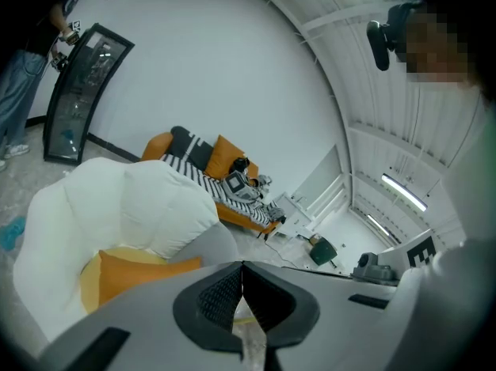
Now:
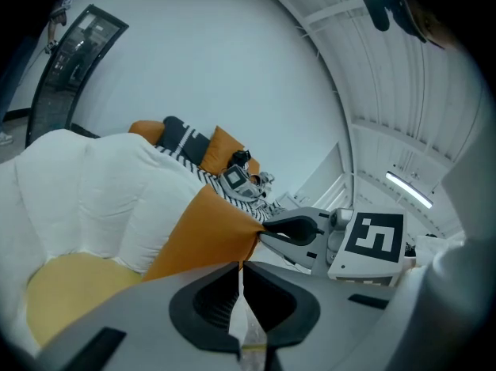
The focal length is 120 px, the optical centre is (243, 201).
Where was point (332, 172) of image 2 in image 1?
[330, 173]
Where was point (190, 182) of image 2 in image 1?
[203, 197]
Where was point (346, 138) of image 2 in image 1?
[344, 141]
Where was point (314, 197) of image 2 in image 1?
[312, 197]
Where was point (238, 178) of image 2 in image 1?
[238, 183]
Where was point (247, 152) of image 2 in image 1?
[246, 159]
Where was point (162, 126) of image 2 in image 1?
[171, 137]
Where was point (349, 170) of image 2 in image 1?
[347, 171]
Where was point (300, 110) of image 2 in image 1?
[297, 116]
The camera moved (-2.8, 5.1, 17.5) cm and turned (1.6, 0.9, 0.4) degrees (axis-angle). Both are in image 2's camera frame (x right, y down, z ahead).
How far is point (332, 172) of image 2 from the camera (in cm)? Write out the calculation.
Match in image 1: (330, 173)
Lens distortion: too large to triangulate
Estimated depth ≈ 264.6 cm
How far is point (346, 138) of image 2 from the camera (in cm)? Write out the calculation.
Match in image 1: (344, 141)
Lens distortion: too large to triangulate
Estimated depth ≈ 208.7 cm
